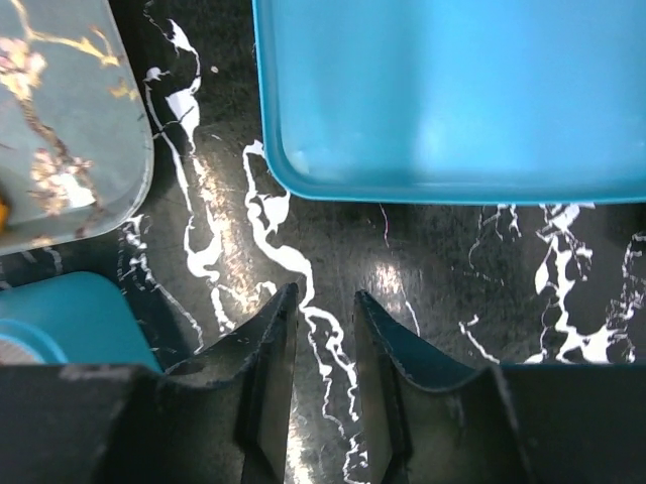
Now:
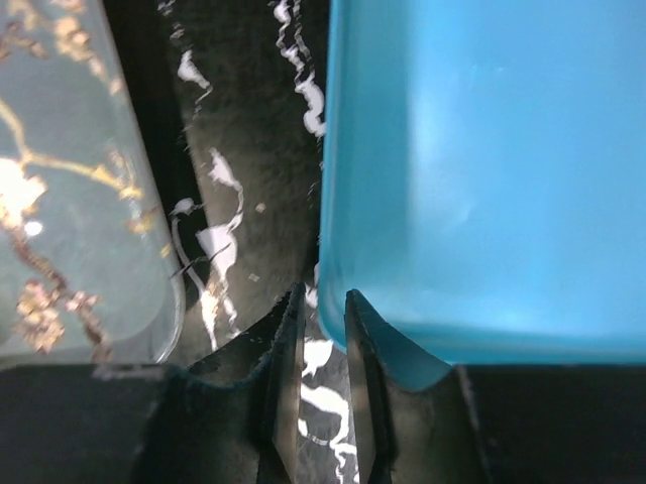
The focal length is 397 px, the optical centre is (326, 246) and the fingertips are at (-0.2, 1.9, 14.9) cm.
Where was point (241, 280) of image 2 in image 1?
[205, 141]
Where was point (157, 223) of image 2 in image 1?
[132, 89]
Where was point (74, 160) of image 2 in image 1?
[65, 36]
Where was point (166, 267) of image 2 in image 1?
[142, 131]
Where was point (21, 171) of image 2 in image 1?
[27, 48]
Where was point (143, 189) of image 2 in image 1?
[118, 56]
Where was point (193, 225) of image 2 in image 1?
[162, 90]
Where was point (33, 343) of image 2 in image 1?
[45, 207]
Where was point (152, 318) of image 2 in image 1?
[135, 179]
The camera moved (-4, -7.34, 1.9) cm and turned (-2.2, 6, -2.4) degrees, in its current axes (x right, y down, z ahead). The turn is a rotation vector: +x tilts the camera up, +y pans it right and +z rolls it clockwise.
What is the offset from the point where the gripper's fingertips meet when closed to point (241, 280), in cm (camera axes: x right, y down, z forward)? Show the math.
Match in image 1: (205, 141)
Lens distortion: small
Corrected for the turn = (205, 141) rotated by (2.2, -6, 2.4) degrees = (161, 114)
Disparity in y = 114 - 280 = -166 px
Pixels from centre = 114 - 246 = -132 px
Depth = (focal length × move down - pixels from centre × move ahead) / disparity = (397 × (-7.34) - (-132) × 1.9) / (-166) = (-2913.98 - (-250.8)) / (-166) = -2663.18 / (-166) = 16.0 cm
Right of the camera = (x - centre x) × depth / focal length = (241 - 326) × 16.0 / 397 = -3.4 cm
Down from the camera = (y - centre y) × depth / focal length = (280 - 246) × 16.0 / 397 = 1.4 cm
Offset = (right, down, depth) - fingertips = (-3.4, 1.4, 16.0) - (-0.2, 1.9, 14.9) = (-3.2, -0.5, 1.1) cm
Between the fingers? maybe
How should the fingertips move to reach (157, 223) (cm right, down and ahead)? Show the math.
Match in image 1: (132, 89)
Lens distortion: small
Corrected for the turn = (132, 89) rotated by (2.2, -6, 2.4) degrees = (81, 51)
Disparity in y = 51 - 223 = -172 px
Pixels from centre = 51 - 246 = -195 px
Depth = (focal length × move down - pixels from centre × move ahead) / disparity = (397 × (-7.34) - (-195) × 1.9) / (-172) = (-2913.98 - (-370.5)) / (-172) = -2543.48 / (-172) = 14.8 cm
Right of the camera = (x - centre x) × depth / focal length = (157 - 326) × 14.8 / 397 = -6.3 cm
Down from the camera = (y - centre y) × depth / focal length = (223 - 246) × 14.8 / 397 = -0.9 cm
Offset = (right, down, depth) - fingertips = (-6.3, -0.9, 14.8) - (-0.2, 1.9, 14.9) = (-6.1, -2.8, -0.1) cm
Between the fingers? no
